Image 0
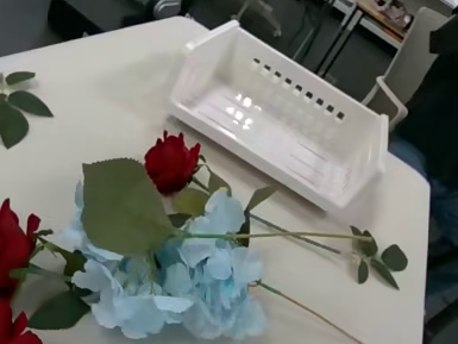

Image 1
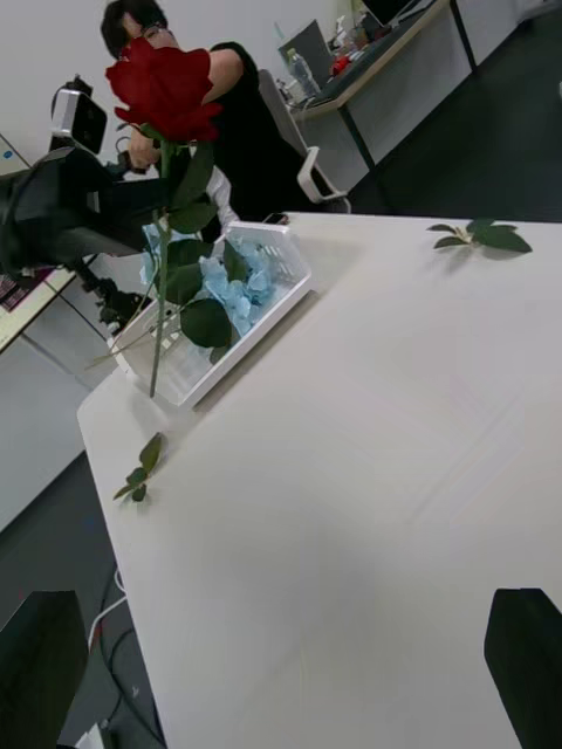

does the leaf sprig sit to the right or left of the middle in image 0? left
